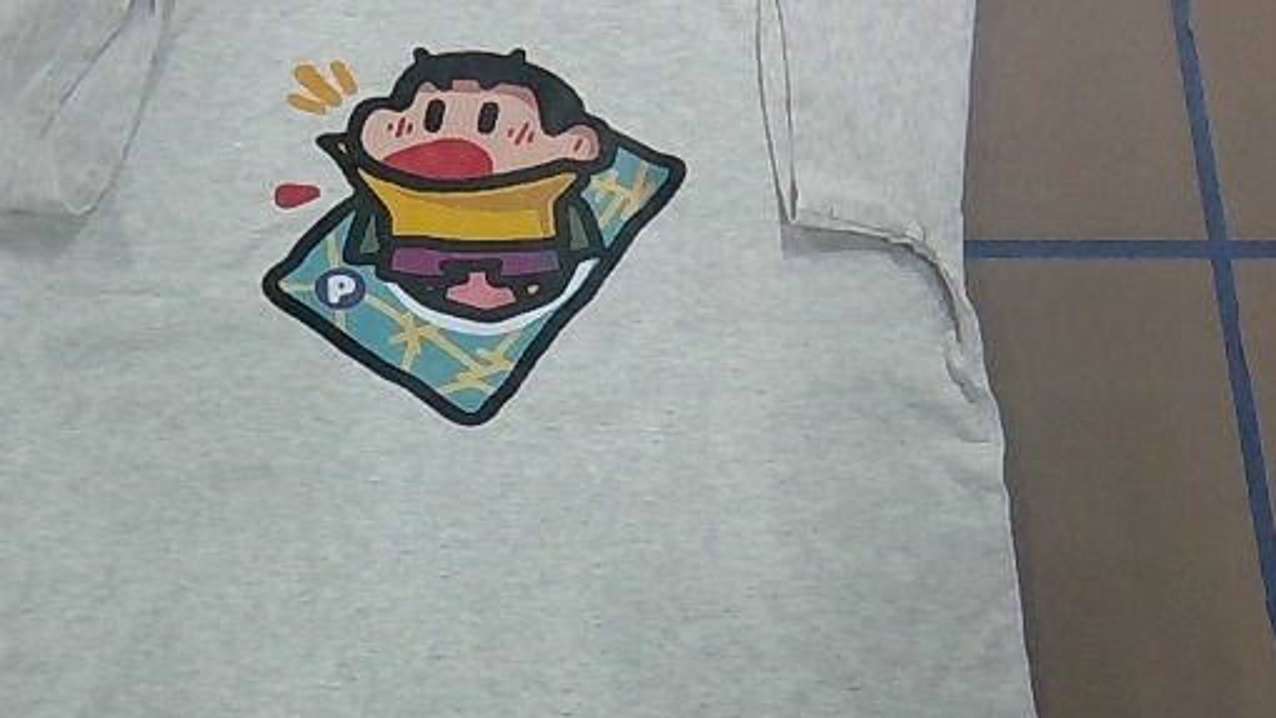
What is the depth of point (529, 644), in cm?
82.6
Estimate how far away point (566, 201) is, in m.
0.906
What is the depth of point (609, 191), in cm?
90.8
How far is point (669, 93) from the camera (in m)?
0.931
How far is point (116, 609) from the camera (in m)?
0.828
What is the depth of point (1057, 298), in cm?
89.4
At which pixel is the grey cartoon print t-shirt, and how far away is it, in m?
(451, 559), 0.839 m
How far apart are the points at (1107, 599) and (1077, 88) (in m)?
0.285
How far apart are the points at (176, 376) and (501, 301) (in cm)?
16.8
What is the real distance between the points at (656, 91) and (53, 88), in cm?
31.9
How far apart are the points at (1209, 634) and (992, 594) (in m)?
0.105
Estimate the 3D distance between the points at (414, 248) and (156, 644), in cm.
24.0
